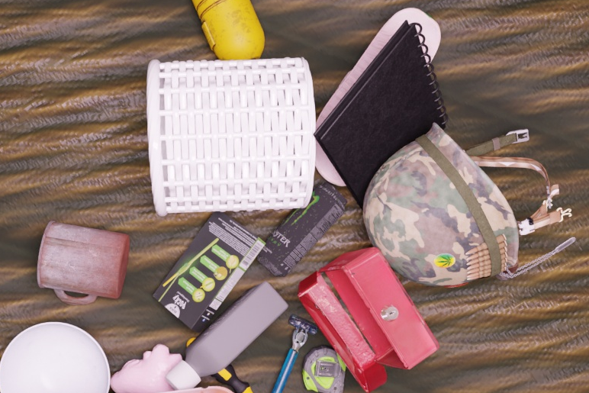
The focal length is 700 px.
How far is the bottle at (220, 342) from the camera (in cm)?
90.5
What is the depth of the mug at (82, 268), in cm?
93.2
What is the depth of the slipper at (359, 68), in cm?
92.4
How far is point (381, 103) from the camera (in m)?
0.848
